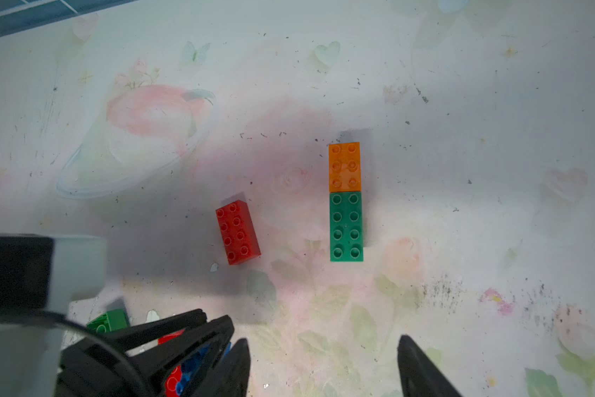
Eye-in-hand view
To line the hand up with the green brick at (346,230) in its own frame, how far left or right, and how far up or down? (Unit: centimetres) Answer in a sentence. The alignment correction needed for the green brick at (346,230) in the end effector's frame is 2.6 centimetres to the right and 3.3 centimetres down.
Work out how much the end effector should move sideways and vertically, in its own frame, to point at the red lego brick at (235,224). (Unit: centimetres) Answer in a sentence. The in-plane displacement from the gripper axis to the red lego brick at (235,224) amounts to 9.7 centimetres to the left and 4.8 centimetres down.
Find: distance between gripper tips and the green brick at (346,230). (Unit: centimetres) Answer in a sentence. The green brick at (346,230) is 14.5 centimetres away.
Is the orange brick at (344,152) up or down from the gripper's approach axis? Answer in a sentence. In the tool frame, the vertical direction toward the orange brick at (344,152) is up.
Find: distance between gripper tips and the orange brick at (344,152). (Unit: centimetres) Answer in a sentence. The orange brick at (344,152) is 18.7 centimetres away.
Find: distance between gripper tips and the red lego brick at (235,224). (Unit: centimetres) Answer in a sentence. The red lego brick at (235,224) is 20.7 centimetres away.
